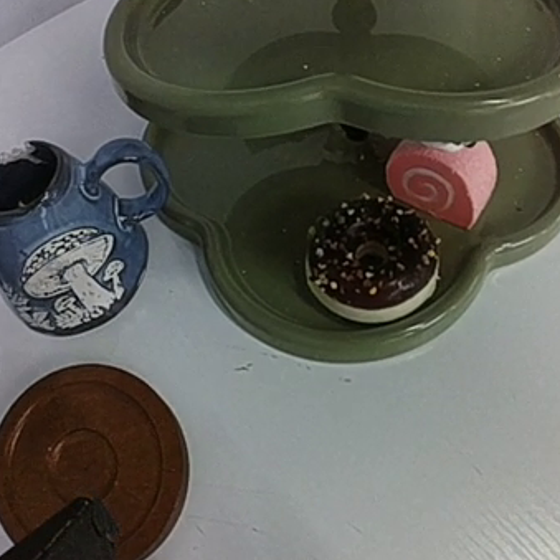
**If this photo were printed and then turned round through a half circle, which side would the pink swirl roll be on, right or left?**
left

**Panning which way, left or right, would bring the pink swirl roll through the centre of the view before it exits?**
right

